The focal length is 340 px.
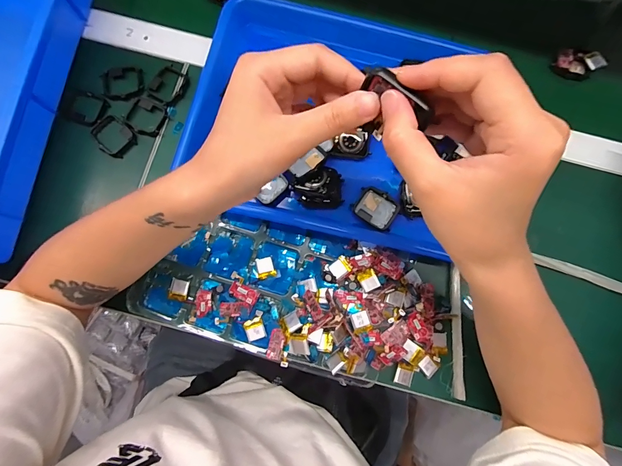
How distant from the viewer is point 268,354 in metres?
0.331

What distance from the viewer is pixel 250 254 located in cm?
36.0

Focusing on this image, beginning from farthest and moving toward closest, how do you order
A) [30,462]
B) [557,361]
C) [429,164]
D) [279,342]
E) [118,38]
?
1. [118,38]
2. [279,342]
3. [557,361]
4. [30,462]
5. [429,164]

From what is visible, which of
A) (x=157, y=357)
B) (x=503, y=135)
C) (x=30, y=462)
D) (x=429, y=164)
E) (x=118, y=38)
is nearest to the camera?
(x=503, y=135)

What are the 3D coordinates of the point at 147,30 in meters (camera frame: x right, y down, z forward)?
(-0.202, -0.250, 0.416)

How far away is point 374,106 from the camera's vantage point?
0.607ft

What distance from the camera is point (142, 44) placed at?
1.350ft

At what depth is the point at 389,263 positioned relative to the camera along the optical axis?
0.342 metres

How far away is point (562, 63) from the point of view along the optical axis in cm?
40.3

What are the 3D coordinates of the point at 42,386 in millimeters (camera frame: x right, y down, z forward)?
(-187, 107, 235)

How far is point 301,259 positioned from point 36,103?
32.3 cm

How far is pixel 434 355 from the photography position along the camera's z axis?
0.340 metres

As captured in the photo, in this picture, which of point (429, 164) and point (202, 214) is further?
point (202, 214)

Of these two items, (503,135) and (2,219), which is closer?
(503,135)

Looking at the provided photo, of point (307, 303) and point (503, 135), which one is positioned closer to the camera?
point (503, 135)

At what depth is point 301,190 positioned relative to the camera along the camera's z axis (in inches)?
13.71

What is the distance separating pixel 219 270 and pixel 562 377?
31.1 centimetres

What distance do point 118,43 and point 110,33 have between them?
1.9 cm

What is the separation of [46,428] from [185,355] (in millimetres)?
276

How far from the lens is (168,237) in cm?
24.3

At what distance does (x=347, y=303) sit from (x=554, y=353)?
0.171 m

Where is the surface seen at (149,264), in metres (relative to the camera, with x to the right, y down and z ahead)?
(-0.140, 0.027, 0.292)

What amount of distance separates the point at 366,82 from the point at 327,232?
196mm
